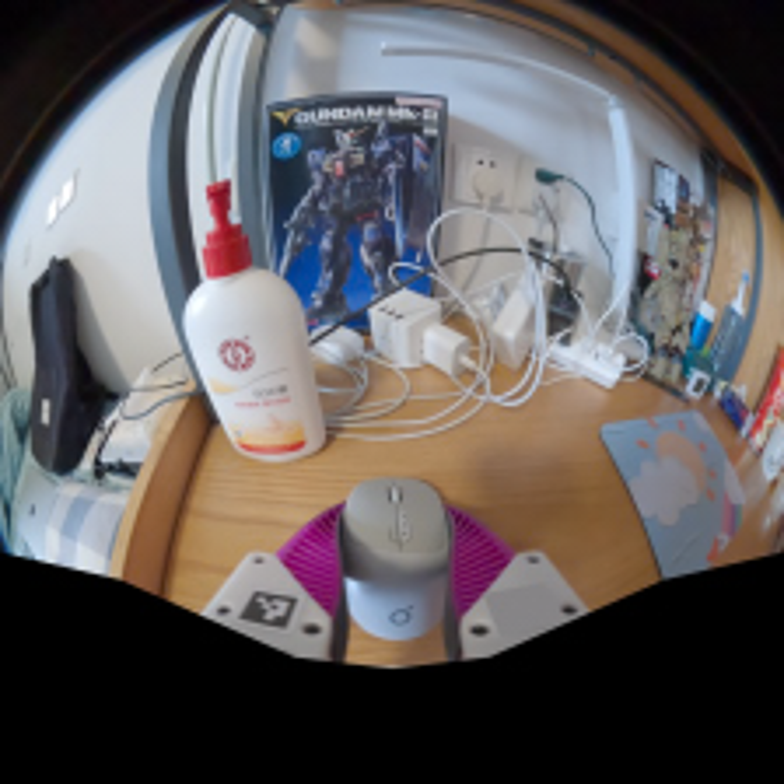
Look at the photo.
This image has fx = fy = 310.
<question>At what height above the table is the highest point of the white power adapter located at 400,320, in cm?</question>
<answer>~6.2cm</answer>
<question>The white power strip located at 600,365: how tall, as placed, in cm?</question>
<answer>~4.2cm</answer>
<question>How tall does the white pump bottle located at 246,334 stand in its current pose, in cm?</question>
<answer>~17.6cm</answer>
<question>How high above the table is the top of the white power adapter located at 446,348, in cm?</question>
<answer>~4.7cm</answer>
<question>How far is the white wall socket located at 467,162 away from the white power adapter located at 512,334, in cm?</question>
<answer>~24.2cm</answer>
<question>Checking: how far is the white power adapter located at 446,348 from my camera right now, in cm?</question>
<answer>~29.4cm</answer>
